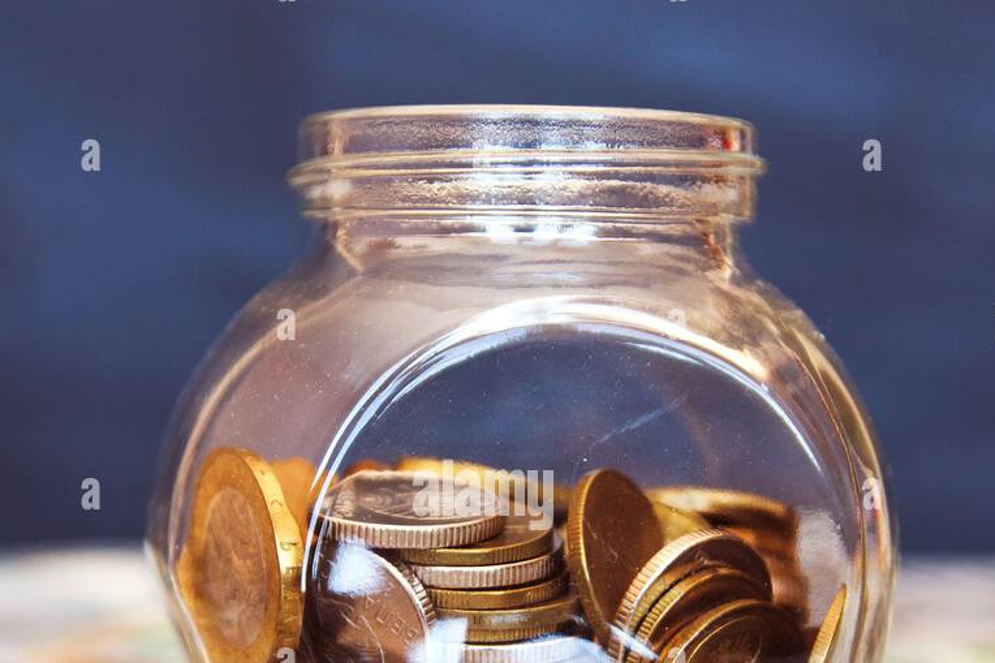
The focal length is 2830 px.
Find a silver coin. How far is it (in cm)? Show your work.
Location: (405, 512)
Edges: (321, 504), (505, 521)
Apparent size = sqrt((505 - 321)^2 + (521 - 504)^2) = 185 px
Actual size ≈ 2.1 cm
Distance = focal length * actual size / apparent size = 2830 * 2.1 / 185 = 32.1 cm
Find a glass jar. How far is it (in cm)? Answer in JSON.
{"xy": [522, 513], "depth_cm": 32.6}
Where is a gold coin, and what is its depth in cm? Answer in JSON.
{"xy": [241, 564], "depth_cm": 33.3}
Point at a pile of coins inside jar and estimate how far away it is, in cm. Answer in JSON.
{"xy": [502, 642], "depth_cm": 32.0}
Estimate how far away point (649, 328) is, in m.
0.335
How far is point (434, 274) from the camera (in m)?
0.342
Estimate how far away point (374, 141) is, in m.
0.335
